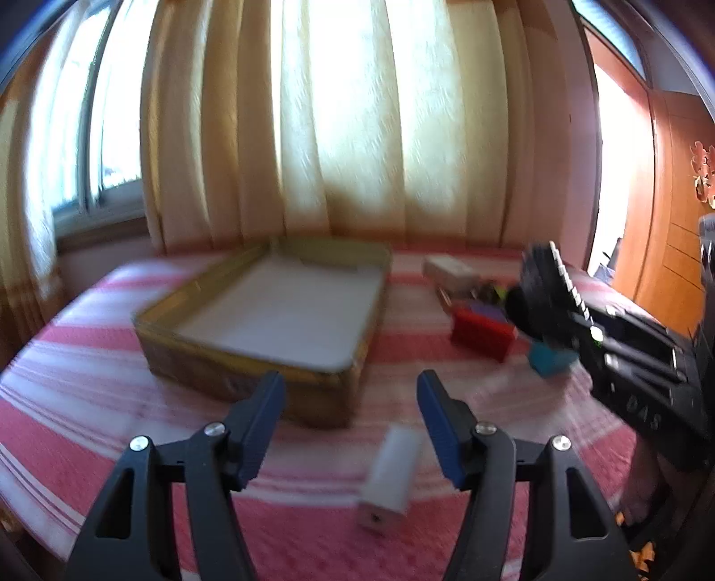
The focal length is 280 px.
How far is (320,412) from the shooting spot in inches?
6.15

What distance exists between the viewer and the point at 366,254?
0.402 metres

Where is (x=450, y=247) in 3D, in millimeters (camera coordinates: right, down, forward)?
(236, -136, 598)

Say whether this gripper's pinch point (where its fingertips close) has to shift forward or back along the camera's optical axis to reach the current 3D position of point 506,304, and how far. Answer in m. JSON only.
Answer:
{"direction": "forward", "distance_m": 0.019}

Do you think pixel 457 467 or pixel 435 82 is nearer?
pixel 457 467

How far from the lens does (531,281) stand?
13.8 cm

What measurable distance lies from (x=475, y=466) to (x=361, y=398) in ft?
0.445

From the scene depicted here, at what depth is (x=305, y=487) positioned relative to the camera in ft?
0.413

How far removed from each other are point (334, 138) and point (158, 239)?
1.469ft

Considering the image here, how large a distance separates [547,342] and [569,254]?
873mm

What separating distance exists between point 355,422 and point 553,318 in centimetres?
14.2

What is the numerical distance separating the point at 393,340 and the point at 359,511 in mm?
180

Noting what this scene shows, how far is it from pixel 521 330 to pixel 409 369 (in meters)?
0.103

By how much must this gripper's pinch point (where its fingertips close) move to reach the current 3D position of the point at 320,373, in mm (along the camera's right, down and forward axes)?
(-15, 1, 11)

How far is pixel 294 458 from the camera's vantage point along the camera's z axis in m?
0.144

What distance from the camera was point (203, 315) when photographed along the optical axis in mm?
274

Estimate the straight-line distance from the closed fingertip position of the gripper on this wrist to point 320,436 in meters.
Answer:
0.060

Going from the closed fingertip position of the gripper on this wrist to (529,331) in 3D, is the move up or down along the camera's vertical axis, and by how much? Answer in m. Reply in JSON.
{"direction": "up", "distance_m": 0.019}

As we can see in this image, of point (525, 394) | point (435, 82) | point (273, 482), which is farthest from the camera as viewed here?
point (435, 82)

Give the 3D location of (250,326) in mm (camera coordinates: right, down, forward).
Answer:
(-100, 21, 264)

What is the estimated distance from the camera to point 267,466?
0.136 meters

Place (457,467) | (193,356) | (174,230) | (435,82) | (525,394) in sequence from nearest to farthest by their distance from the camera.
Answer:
(457,467) < (193,356) < (525,394) < (435,82) < (174,230)

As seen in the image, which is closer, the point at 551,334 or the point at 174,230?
the point at 551,334

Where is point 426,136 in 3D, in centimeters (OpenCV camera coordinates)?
(16.0, -35.1, 47.4)

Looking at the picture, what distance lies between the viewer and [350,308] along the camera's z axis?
30.5 centimetres

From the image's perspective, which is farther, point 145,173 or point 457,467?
point 145,173

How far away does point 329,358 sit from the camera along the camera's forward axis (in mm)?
224
